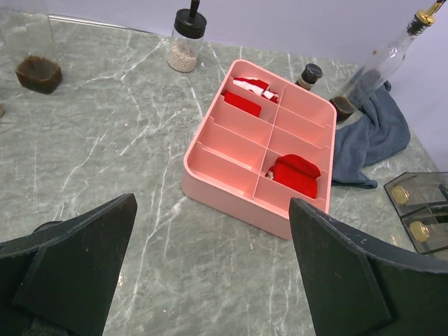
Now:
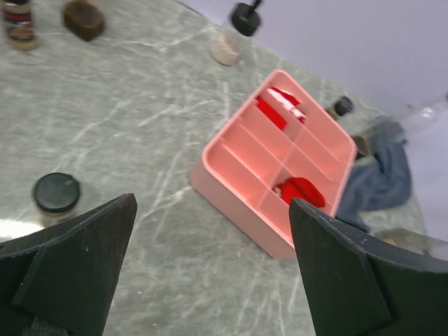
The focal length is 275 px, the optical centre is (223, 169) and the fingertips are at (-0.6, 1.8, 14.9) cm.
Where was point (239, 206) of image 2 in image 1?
[237, 201]
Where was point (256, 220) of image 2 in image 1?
[257, 209]
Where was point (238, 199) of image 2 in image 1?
[233, 195]
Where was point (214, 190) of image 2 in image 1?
[207, 193]
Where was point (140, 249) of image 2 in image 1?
[153, 270]
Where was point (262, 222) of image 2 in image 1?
[264, 209]
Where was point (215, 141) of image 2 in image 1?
[193, 147]
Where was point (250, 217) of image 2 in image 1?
[251, 208]
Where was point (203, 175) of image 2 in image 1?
[193, 182]
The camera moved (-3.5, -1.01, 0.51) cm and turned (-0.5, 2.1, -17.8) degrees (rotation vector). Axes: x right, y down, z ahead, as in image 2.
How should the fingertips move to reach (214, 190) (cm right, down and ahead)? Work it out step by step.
In image 1: (207, 193)
Lens distortion: small
Without the rotation = (207, 193) rotated by (0.5, -2.1, 17.8) degrees = (191, 183)
Disparity in x = 191 − 214 = -23 px
Pixels from centre = 191 − 223 = -32 px
Depth = (focal length × move right − pixels from centre × move ahead) / disparity = (275 × (-3.5) − (-32) × 0.51) / (-23) = (-962.5 − (-16.32)) / (-23) = -946.18 / (-23) = 41.1 cm
Right of the camera = (x − centre x) × depth / focal length = (214 − 223) × 41.1 / 275 = -1.3 cm
Down from the camera = (y − centre y) × depth / focal length = (190 − 169) × 41.1 / 275 = 3.1 cm
From the fingertips = (right, down, depth) − fingertips = (-1.3, 3.1, 41.1) − (-0.6, 1.8, 14.9) = (-0.7, 1.3, 26.2) cm
Between the fingers? no
